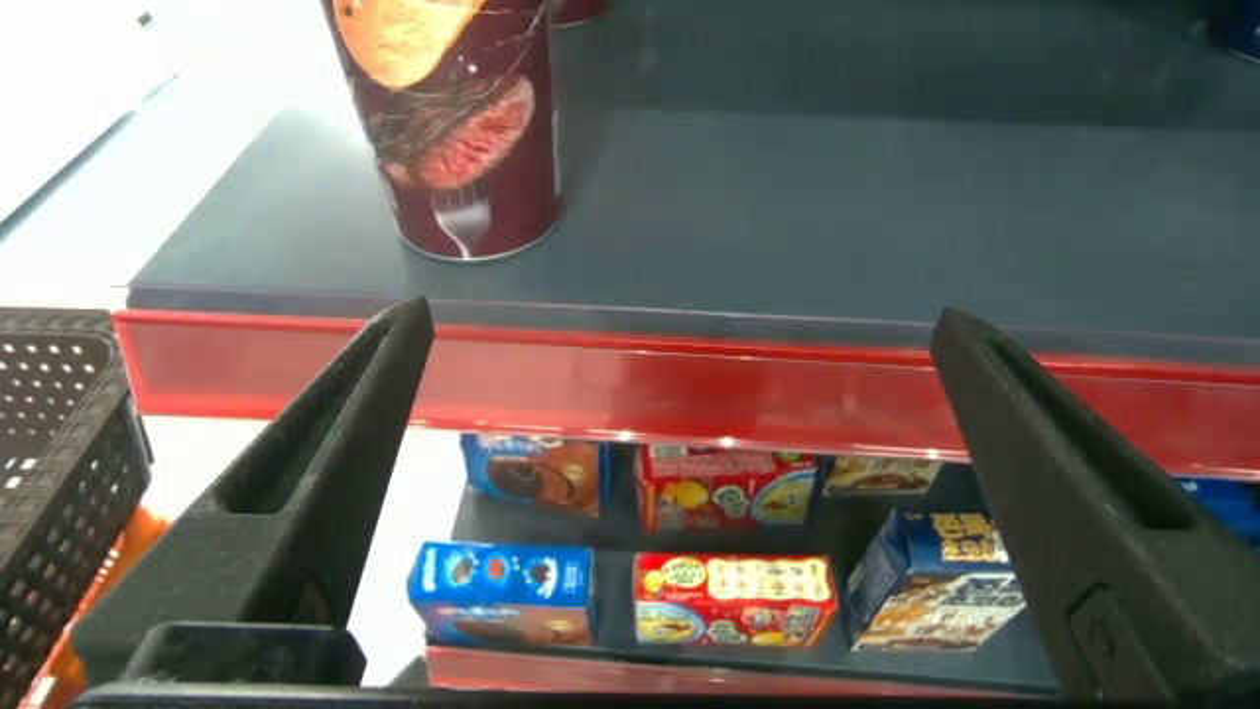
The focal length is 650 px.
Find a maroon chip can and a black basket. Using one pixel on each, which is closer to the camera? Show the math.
Maroon chip can: at (453, 119), depth ≈ 18.7 cm
Black basket: at (58, 473), depth ≈ 23.2 cm
Comparison: 18.7 < 23.2
Closer to the camera: maroon chip can
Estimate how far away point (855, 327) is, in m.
0.20
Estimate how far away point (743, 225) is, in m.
0.24
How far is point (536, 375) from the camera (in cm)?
21.1
